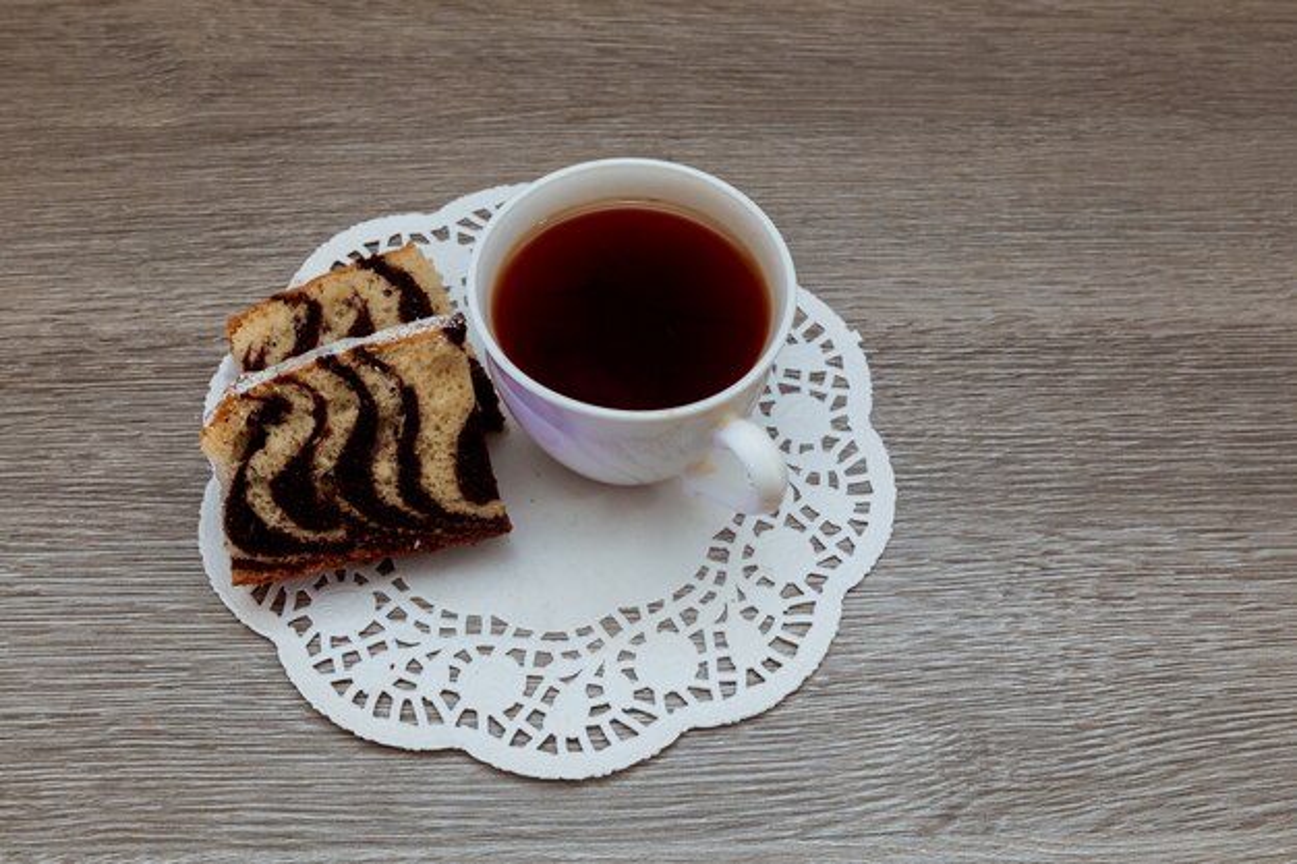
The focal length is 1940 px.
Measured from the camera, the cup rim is 51.1 centimeters away.
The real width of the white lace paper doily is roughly 17.5 centimeters.
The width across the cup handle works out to 2.3 centimeters.
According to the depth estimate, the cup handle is 52.0 centimeters from the camera.
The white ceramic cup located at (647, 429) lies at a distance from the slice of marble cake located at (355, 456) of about 8.7 centimeters.
